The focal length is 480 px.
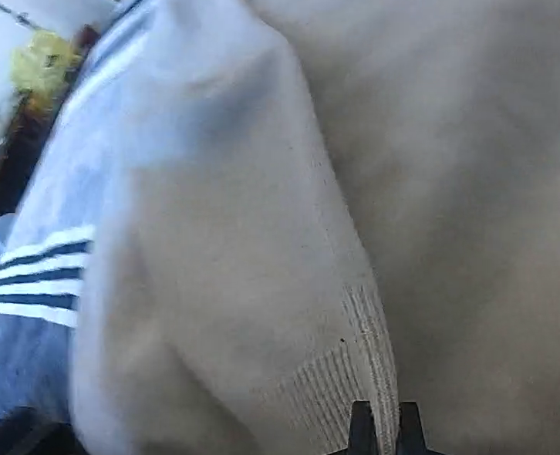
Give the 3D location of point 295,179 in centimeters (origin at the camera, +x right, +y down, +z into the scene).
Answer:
(0.6, -1.9, 18.5)

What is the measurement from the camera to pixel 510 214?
0.434 ft

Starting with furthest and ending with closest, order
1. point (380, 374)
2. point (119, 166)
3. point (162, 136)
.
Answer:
point (119, 166) → point (162, 136) → point (380, 374)

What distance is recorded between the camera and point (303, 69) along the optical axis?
236 mm

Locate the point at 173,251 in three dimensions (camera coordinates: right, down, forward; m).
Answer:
(-0.051, 0.011, 0.226)

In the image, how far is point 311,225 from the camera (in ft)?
0.552

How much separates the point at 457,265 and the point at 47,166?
0.684 meters

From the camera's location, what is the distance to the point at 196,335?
19.1 cm

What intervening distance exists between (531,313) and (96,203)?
0.375 m

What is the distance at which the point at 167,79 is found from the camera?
1.099 feet

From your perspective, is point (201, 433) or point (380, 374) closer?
point (380, 374)

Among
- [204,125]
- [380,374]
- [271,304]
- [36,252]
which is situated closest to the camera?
[380,374]

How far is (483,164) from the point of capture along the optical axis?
145mm

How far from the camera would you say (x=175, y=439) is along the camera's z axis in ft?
0.623

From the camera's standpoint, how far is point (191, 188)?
0.238 meters

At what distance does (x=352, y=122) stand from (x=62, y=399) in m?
0.297

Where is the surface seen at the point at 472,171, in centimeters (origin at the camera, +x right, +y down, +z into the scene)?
(6.2, -2.0, 14.6)

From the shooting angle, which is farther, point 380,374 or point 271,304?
point 271,304

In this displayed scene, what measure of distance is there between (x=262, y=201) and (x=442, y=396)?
4.17 inches

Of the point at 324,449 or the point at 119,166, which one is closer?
the point at 324,449

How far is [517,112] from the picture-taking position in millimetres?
144

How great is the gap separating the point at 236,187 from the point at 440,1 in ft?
0.407

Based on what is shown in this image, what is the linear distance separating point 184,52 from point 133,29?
41.8 cm
